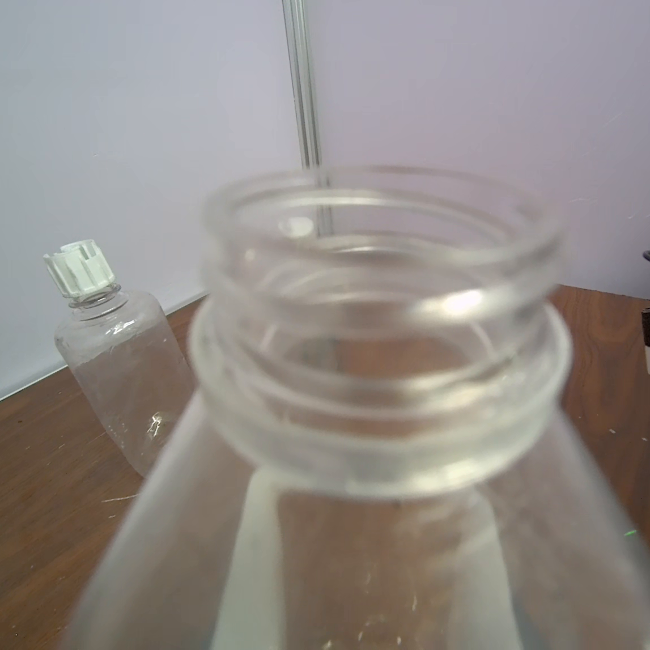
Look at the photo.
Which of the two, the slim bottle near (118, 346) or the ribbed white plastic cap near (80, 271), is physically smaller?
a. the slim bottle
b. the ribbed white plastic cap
b.
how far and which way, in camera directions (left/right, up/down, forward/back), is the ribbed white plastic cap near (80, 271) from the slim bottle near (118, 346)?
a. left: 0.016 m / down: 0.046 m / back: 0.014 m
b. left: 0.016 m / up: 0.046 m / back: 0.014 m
b.
